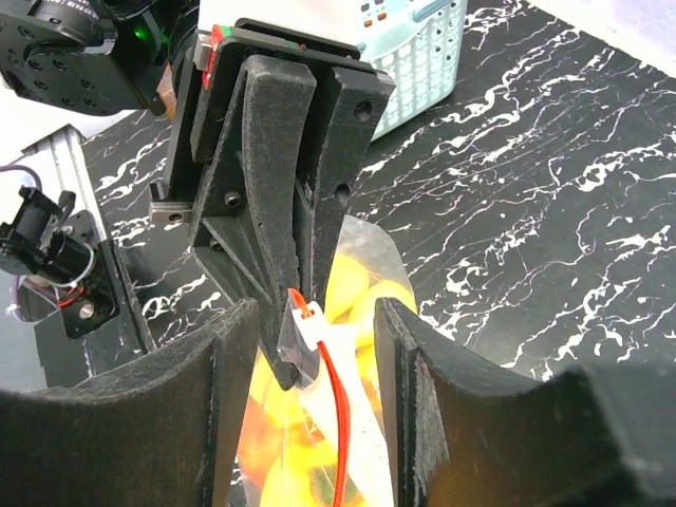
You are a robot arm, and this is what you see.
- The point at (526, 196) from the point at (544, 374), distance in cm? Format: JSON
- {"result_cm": 19.9}
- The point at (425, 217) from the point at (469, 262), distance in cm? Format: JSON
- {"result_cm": 7.6}
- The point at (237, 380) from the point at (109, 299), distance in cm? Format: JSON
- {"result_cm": 48.1}
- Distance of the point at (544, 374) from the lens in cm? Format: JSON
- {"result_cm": 38.1}
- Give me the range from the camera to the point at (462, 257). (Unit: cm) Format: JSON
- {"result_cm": 45.3}
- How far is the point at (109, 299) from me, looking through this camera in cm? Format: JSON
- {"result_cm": 52.4}
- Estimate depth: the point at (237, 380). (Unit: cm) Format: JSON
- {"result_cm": 12.2}
